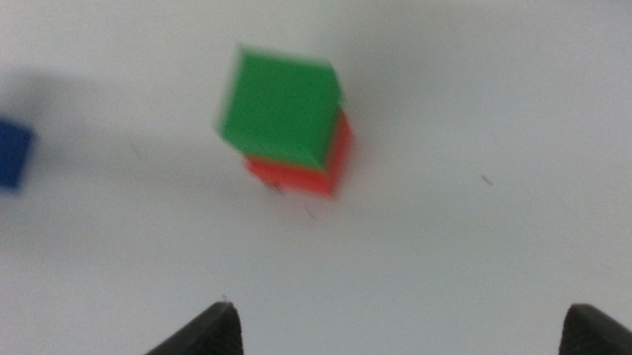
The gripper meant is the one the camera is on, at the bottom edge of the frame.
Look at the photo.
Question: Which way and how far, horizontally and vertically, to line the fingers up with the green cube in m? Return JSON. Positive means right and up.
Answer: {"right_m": -0.050, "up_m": 0.026}

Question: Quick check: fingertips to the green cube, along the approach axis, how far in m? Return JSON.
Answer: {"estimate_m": 0.160}

